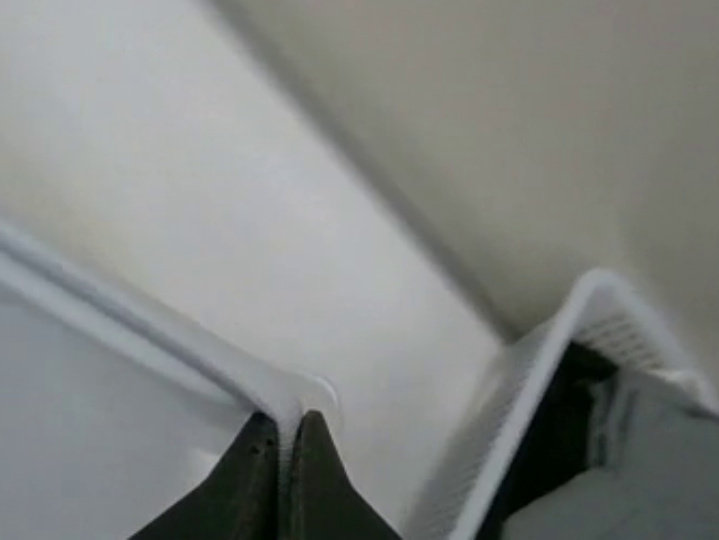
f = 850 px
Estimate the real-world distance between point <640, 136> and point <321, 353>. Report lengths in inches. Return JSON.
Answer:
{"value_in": 10}
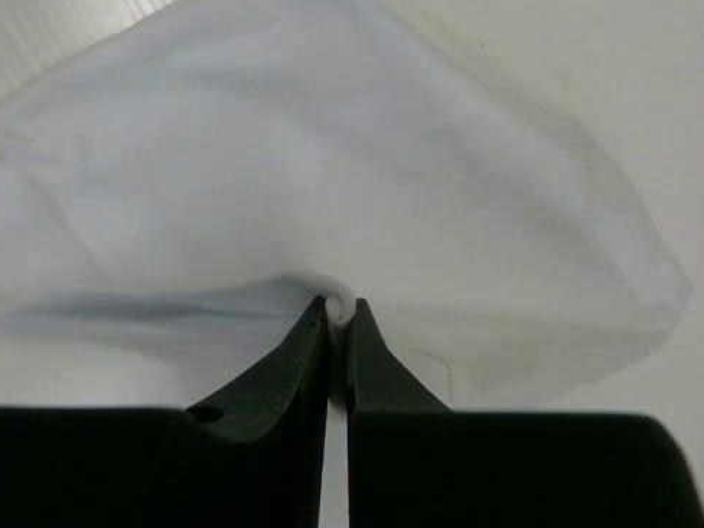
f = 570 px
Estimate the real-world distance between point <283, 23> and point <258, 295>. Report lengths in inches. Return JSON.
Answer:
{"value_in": 6}
